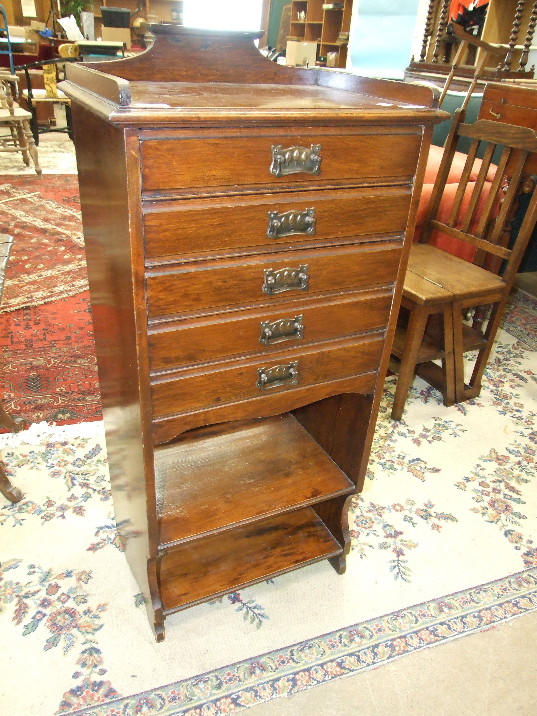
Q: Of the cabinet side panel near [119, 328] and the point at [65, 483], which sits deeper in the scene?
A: Between the cabinet side panel near [119, 328] and the point at [65, 483], the one lying at greater depth is the point at [65, 483].
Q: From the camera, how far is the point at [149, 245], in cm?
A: Relative to the camera, the point at [149, 245] sits at a depth of 122.8 centimeters.
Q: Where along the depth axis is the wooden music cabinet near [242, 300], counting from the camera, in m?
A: The wooden music cabinet near [242, 300] has a depth from the camera of 1.354 meters.
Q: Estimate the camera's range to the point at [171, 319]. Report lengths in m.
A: The camera is separated from the point at [171, 319] by 1.301 meters.
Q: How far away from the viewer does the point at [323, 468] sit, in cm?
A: From where the picture was taken, the point at [323, 468] is about 177.1 centimeters away.
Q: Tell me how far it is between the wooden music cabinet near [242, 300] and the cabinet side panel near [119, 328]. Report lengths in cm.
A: A string stretched from the wooden music cabinet near [242, 300] to the cabinet side panel near [119, 328] would measure 22.7 centimeters.
